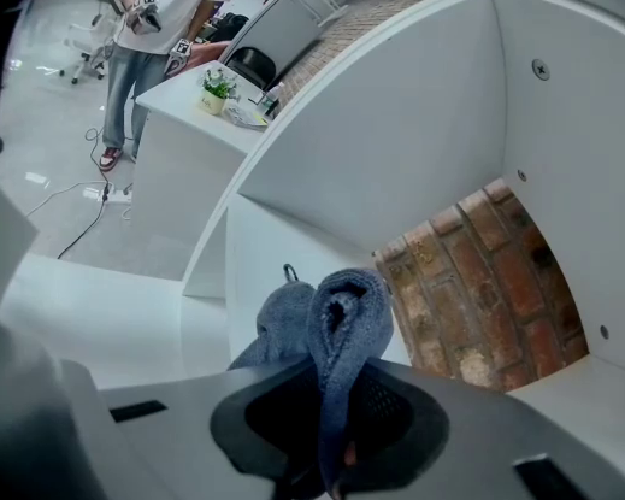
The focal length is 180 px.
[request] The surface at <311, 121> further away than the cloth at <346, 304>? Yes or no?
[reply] yes
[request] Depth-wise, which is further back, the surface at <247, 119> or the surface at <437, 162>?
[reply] the surface at <247, 119>
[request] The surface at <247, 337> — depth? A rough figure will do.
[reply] 10 centimeters
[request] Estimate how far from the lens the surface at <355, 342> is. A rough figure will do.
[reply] 7 centimeters
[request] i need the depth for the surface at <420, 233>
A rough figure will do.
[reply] 31 centimeters
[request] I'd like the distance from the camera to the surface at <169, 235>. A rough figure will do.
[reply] 102 centimeters
